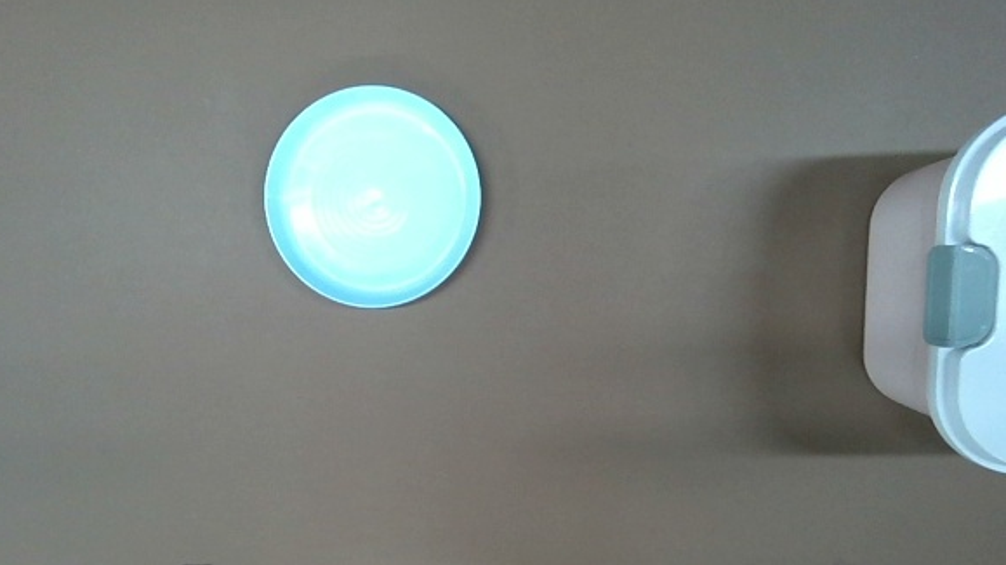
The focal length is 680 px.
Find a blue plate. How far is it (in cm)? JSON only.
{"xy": [372, 197], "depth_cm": 58.1}
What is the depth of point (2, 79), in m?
0.591
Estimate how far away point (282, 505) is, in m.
0.624
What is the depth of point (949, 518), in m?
0.592
